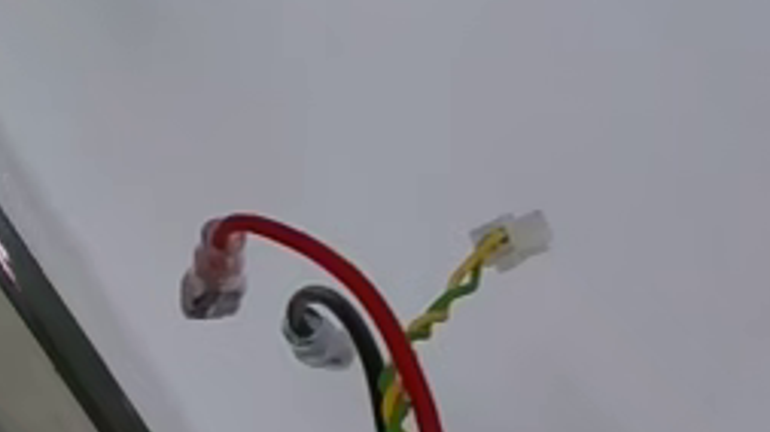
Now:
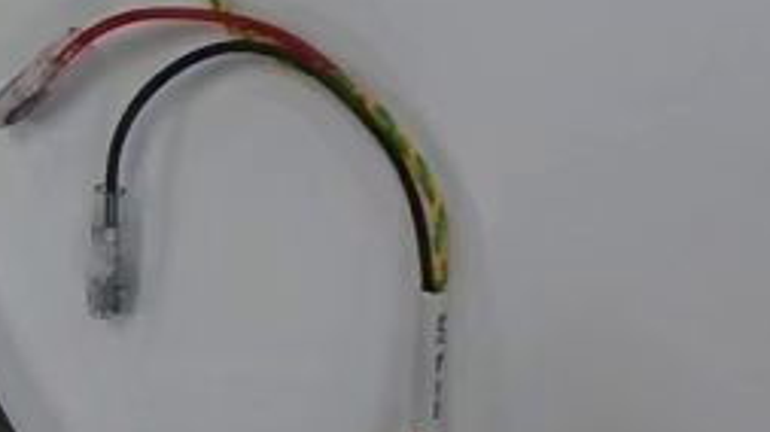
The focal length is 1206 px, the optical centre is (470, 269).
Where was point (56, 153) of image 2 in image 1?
[52, 2]
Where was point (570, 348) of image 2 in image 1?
[530, 99]
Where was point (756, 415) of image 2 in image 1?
[704, 132]
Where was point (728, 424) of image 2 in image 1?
[681, 145]
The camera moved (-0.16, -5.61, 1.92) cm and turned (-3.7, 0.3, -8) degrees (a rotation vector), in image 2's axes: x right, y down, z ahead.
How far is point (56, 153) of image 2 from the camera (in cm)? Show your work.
Match in image 1: (52, 2)
Lens distortion: small
Corrected for the turn = (52, 2) rotated by (3.7, -0.3, 8) degrees = (85, -139)
Parallax in y = -139 - 153 = -292 px
Pixels from centre = -139 - 269 = -408 px
Depth = (focal length * move down - pixels from centre * move ahead) / parallax = (1206 * (-5.61) - (-408) * 1.92) / (-292) = (-6765.66 - (-783.36)) / (-292) = -5982.3 / (-292) = 20.5 cm
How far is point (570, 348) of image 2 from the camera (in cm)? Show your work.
Match in image 1: (530, 99)
Lens distortion: small
Corrected for the turn = (530, 99) rotated by (3.7, -0.3, 8) degrees = (553, 29)
Parallax in y = 29 - 348 = -319 px
Pixels from centre = 29 - 269 = -240 px
Depth = (focal length * move down - pixels from centre * move ahead) / parallax = (1206 * (-5.61) - (-240) * 1.92) / (-319) = (-6765.66 - (-460.8)) / (-319) = -6304.86 / (-319) = 19.8 cm
